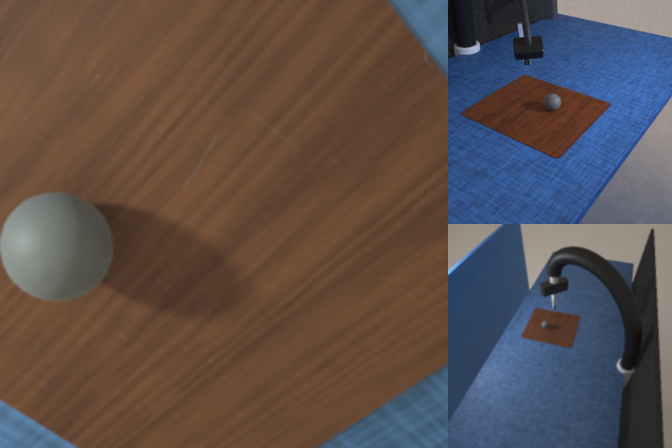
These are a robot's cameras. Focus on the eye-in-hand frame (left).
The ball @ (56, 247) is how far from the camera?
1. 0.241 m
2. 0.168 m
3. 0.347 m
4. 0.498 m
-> 2. 0.168 m
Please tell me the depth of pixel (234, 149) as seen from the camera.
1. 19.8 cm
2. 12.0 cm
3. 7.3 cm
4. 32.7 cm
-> 1. 19.8 cm
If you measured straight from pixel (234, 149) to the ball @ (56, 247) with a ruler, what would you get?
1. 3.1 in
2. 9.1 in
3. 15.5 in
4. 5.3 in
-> 1. 3.1 in
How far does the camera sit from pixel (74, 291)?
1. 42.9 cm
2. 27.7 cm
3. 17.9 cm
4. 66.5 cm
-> 3. 17.9 cm
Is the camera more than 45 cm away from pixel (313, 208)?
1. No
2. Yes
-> 1. No
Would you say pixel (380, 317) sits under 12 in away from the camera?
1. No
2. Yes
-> 2. Yes
